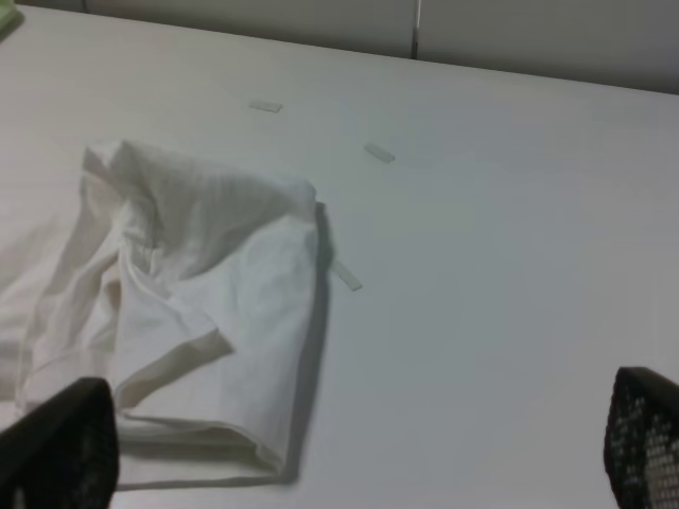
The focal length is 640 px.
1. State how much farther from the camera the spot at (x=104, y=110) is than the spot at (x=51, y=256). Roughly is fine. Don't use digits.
Fifteen centimetres.
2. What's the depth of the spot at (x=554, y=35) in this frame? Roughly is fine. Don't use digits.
Sixty-four centimetres.
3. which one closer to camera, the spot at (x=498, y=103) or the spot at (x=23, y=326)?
The spot at (x=23, y=326).
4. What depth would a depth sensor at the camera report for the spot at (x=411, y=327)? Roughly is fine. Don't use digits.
Forty-three centimetres.
